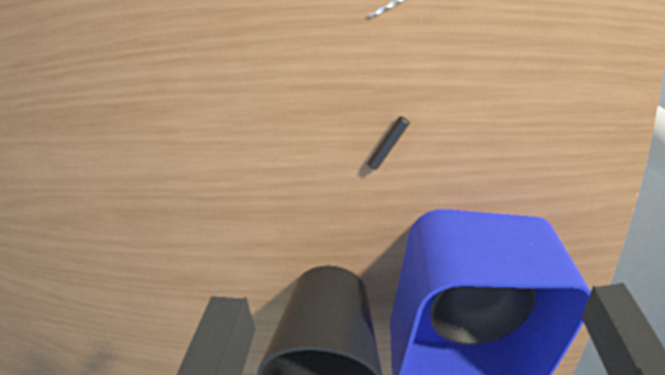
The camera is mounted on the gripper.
Relative distance to fingertips: is the cup or the bowl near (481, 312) closer?
=> the cup
Could you estimate how far the bin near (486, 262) is from the camera? Give it in centimetres. No need to be exact. Write numbers in words.
=> twenty-five centimetres
If the end effector travels 7 centimetres straight along where it's pointed, does it stop short of the driver bit near (389, 143)?
=> yes
